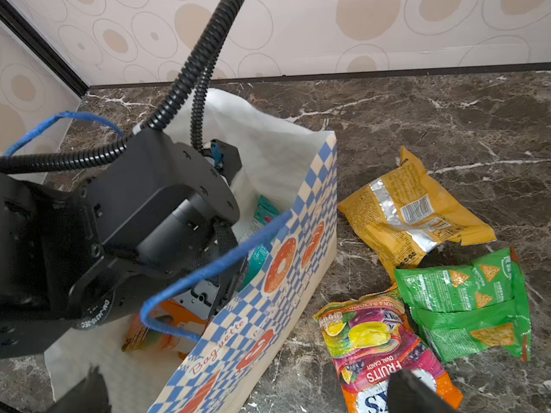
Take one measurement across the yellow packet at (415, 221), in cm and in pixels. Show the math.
Real span ~ 13.1 cm
Edges: (378, 255), (448, 193)
Span in pixels = sqrt((448 - 378)**2 + (255 - 193)**2) = 94 px
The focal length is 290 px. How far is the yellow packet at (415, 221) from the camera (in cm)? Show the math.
Distance from the camera = focal length * real span / span in pixels = 290 * 13.1 / 94 = 40.4 cm
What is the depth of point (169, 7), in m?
0.586
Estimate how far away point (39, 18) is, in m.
0.679
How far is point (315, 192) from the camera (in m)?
0.214
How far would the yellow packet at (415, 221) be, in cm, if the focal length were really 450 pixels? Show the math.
Distance from the camera = focal length * real span / span in pixels = 450 * 13.1 / 94 = 62.7 cm
